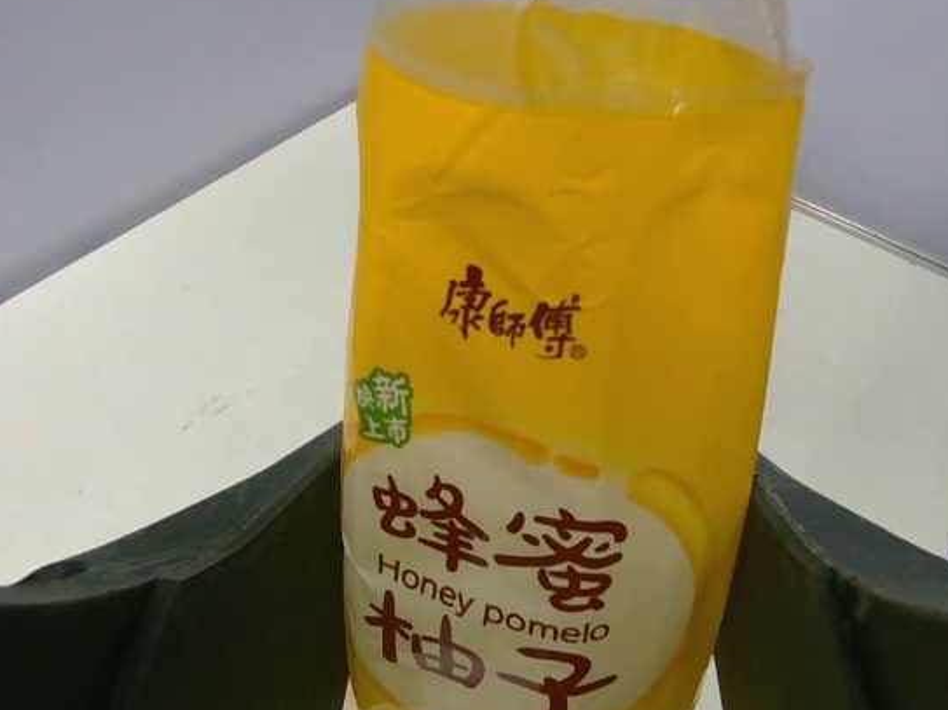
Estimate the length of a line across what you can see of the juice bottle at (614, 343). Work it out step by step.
Physical size ≈ 4.8 cm
Opposite edges: (350, 333), (771, 350)
Size in pixels = √((771 − 350)² + (350 − 333)²) = 421 px
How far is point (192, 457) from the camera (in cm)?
51.9
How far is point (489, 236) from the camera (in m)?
0.075
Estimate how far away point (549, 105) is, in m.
0.072
